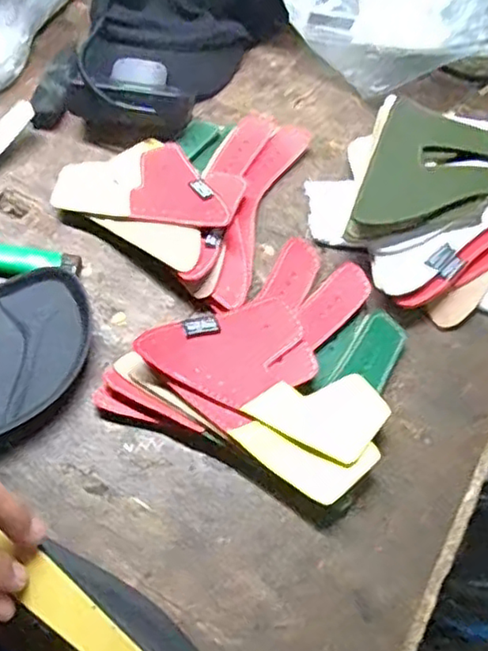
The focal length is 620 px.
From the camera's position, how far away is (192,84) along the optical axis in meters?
0.589

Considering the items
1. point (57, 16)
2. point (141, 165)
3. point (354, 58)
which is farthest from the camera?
point (57, 16)

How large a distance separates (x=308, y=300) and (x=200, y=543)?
0.598ft

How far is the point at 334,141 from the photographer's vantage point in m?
0.548

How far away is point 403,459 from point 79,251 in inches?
10.73

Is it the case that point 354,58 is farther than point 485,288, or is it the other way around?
point 354,58

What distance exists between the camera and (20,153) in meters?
0.515

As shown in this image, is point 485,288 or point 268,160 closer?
point 485,288

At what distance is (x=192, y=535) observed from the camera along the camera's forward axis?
36.8 cm

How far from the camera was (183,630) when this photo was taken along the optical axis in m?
0.341

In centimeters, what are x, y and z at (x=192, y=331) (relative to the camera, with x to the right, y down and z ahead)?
(-3.5, 0.5, 40.6)

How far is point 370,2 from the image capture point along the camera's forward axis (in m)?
0.514

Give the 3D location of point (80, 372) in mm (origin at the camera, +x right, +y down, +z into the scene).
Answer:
(-111, 32, 406)

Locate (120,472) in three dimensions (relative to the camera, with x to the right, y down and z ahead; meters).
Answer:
(-0.079, 0.093, 0.383)

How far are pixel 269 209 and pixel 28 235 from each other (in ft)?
0.624

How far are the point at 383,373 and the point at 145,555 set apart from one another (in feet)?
0.637

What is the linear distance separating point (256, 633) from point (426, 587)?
99mm

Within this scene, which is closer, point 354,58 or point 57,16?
point 354,58

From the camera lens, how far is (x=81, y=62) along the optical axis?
1.793 ft

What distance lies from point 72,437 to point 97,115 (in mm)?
278

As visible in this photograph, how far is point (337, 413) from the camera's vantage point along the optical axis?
1.300 feet

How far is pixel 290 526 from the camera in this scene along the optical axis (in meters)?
0.378

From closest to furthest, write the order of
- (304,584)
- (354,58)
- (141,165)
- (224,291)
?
1. (304,584)
2. (224,291)
3. (141,165)
4. (354,58)
